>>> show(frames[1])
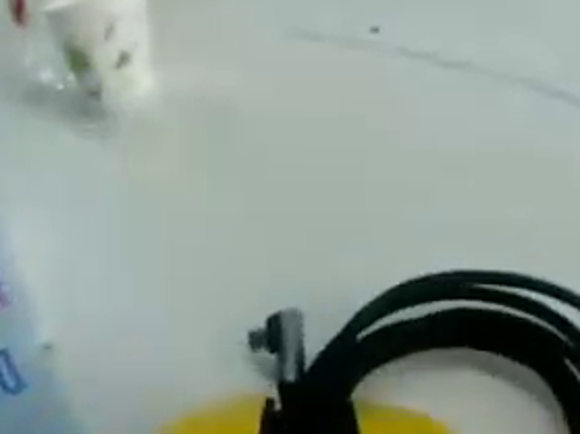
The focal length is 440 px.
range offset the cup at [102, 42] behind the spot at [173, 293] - 74 mm
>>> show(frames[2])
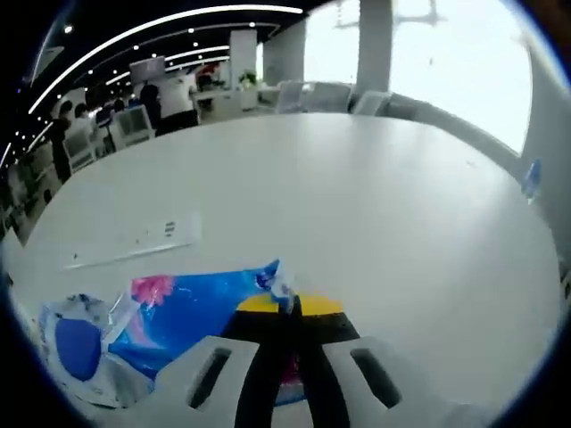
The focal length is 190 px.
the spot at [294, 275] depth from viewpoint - 164 mm
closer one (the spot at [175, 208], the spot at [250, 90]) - The spot at [175, 208]
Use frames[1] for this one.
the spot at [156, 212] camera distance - 193 mm
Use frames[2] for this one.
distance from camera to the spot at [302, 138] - 460 mm
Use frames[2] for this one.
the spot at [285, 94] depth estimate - 1910 mm
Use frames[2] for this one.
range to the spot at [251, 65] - 3865 mm
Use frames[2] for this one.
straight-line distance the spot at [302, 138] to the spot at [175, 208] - 348 mm
